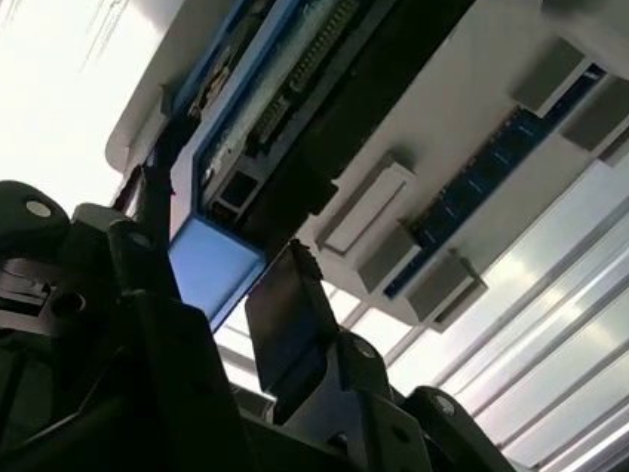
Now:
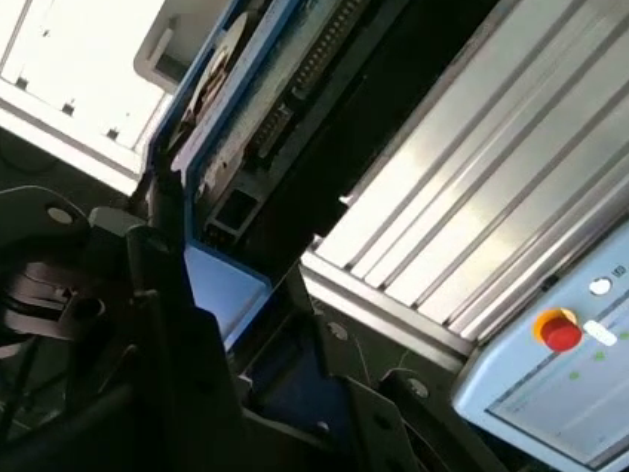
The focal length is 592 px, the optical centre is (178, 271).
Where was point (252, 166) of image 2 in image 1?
moved
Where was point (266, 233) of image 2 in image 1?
moved
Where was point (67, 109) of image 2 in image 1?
hidden
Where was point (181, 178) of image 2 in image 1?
moved
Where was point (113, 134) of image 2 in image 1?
hidden
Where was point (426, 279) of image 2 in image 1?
[515, 418]
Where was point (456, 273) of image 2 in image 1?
[556, 411]
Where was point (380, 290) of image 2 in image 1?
hidden
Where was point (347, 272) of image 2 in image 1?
hidden
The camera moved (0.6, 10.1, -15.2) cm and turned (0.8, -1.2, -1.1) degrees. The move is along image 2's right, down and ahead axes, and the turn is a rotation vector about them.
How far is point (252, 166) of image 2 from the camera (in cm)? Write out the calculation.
Same point in image 1: it moved, so can't triangulate
Depth by eye ≈ 11.4 cm
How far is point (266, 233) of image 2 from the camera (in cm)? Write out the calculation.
Same point in image 1: it moved, so can't triangulate
Depth by eye ≈ 11.8 cm
